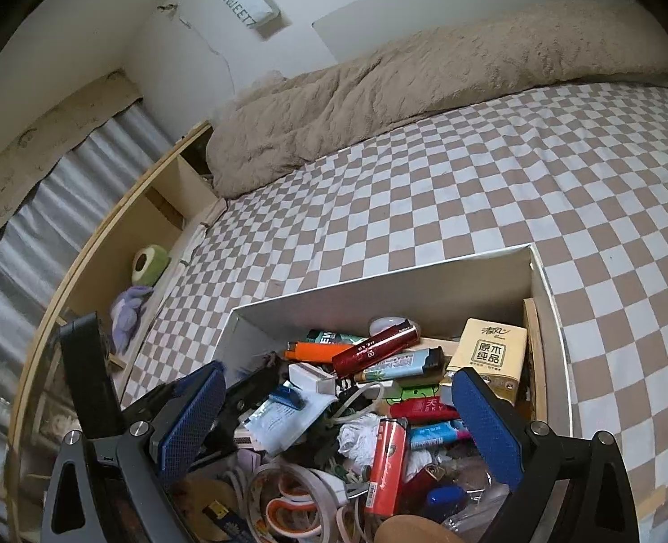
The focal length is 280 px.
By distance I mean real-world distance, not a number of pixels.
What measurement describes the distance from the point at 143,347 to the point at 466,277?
2.577 ft

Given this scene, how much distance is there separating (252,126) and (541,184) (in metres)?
0.821

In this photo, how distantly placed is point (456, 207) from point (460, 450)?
0.327 meters

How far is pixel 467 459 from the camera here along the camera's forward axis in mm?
129

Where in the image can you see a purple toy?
[128, 312]

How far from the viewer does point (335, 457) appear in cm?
18.9

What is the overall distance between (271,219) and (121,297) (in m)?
0.570

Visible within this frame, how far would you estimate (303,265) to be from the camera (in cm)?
49.4

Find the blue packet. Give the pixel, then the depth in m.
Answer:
(288,393), 0.227 m

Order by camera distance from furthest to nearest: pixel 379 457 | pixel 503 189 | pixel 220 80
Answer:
1. pixel 220 80
2. pixel 503 189
3. pixel 379 457

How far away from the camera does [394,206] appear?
450 millimetres

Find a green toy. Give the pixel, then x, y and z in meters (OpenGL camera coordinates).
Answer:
[151, 262], at (-0.607, 0.041, -0.778)

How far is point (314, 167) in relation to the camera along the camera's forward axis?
2.530 feet

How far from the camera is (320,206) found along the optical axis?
1.933 ft

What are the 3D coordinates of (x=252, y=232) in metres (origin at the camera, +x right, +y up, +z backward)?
(-0.205, 0.101, -0.678)

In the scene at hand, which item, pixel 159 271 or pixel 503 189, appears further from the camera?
pixel 159 271

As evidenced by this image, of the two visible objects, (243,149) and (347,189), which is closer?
(347,189)

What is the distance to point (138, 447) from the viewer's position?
52mm

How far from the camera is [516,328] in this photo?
180 millimetres

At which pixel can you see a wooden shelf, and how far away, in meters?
(112, 251), 0.789 meters

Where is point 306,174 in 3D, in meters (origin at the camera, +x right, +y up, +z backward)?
(-0.078, 0.276, -0.755)
